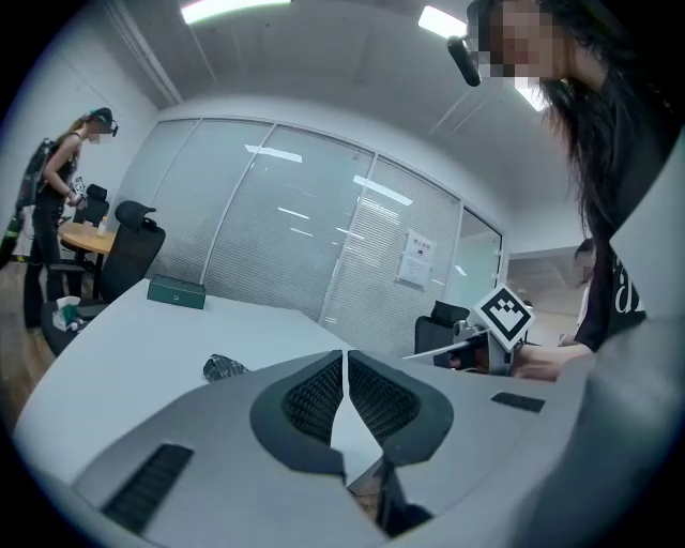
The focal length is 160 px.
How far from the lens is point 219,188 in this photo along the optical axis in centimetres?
114.2

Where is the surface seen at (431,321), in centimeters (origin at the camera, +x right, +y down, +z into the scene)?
(66.0, 36.2, 109.1)

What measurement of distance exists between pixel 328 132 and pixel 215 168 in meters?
1.137

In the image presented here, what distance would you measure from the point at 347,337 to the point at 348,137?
190.3 centimetres

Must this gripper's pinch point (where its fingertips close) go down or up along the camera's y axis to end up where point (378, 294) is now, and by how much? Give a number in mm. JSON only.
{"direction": "down", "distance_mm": 133}

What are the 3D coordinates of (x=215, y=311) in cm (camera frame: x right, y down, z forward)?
(-55.8, 17.1, 59.1)

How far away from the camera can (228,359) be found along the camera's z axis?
0.288 meters

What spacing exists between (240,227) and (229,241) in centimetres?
14.6

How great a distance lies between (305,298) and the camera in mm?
1264

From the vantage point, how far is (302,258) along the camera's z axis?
49.78 inches

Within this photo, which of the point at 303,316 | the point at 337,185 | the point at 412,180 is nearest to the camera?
the point at 303,316

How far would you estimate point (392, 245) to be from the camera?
1.384 meters

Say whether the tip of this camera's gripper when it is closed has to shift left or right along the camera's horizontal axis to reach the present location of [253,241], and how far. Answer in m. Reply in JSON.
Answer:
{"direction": "left", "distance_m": 0.737}

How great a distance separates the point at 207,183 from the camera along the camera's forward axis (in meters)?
1.117

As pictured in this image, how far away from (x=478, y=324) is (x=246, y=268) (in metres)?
1.399

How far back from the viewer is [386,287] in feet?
4.495

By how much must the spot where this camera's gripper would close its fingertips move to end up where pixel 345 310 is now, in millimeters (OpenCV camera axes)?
(8, 259, 1201)

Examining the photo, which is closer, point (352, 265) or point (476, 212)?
point (352, 265)

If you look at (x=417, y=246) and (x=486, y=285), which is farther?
(x=486, y=285)

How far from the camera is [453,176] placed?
1.521 metres

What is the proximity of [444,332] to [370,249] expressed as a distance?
2.903 ft

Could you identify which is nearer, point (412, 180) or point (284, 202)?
point (284, 202)

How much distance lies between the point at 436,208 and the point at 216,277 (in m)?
2.154

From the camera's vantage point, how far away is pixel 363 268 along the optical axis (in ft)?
4.399

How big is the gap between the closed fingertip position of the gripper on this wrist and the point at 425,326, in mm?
1189

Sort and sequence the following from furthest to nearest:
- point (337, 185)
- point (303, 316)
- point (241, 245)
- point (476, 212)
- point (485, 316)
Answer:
1. point (476, 212)
2. point (337, 185)
3. point (241, 245)
4. point (303, 316)
5. point (485, 316)

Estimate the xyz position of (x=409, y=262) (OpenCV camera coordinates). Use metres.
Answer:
(0.600, -0.094, 1.403)
